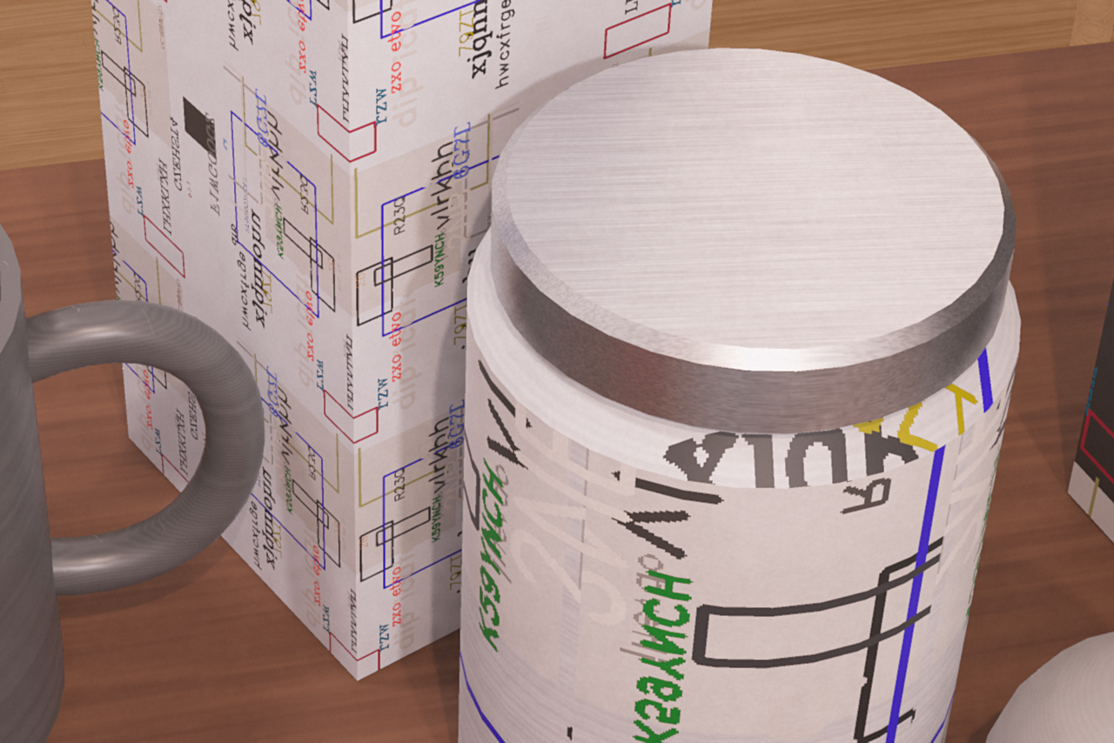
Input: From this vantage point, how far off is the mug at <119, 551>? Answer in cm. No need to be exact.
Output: 47 cm
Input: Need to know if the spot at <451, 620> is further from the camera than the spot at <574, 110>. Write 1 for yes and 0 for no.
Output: 1
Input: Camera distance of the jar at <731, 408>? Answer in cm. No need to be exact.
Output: 37 cm
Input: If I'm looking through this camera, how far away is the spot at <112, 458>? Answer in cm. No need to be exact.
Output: 52 cm
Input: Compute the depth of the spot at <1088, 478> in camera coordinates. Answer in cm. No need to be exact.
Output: 51 cm
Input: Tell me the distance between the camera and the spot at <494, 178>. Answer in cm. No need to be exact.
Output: 39 cm
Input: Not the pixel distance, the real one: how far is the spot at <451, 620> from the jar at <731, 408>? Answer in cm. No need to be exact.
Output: 13 cm
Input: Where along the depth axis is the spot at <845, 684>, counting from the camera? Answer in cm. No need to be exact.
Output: 40 cm
